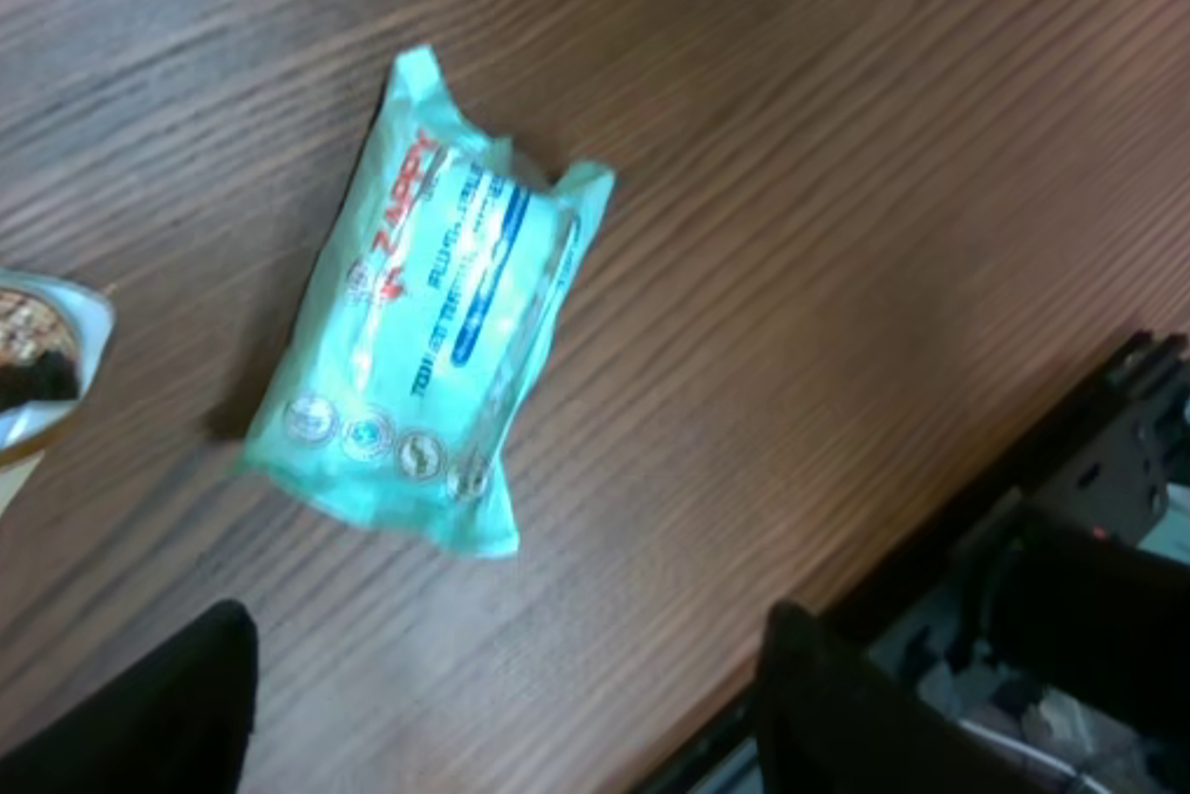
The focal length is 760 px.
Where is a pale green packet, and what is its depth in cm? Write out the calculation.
Location: (455, 247)
Endpoints: (369, 525), (514, 157)
Span in pixels = sqrt((514 - 369)^2 + (525 - 157)^2) = 396 px
Physical span ≈ 10.8 cm
Distance = focal length * physical span / span in pixels = 760 * 10.8 / 396 = 20.7 cm
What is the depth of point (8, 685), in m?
0.20
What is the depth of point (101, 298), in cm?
19.7
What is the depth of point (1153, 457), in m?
0.35
